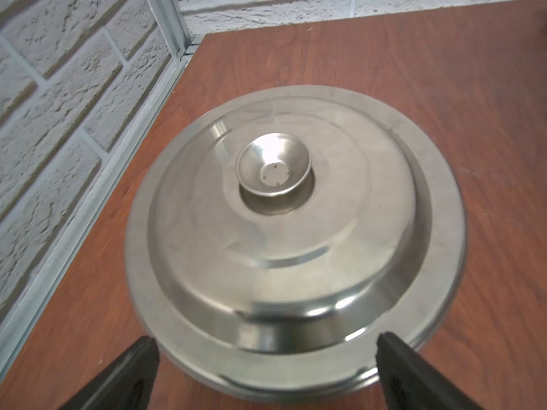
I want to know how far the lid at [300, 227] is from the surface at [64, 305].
18.1 centimeters.

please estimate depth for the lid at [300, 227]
14.4 centimeters.

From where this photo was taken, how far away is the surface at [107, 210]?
20.6 centimeters.

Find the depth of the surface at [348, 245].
13.9 centimeters.

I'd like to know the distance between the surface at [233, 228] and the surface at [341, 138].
10.3 centimeters.

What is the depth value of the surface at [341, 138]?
17.8 centimeters.

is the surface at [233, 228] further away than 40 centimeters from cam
No.

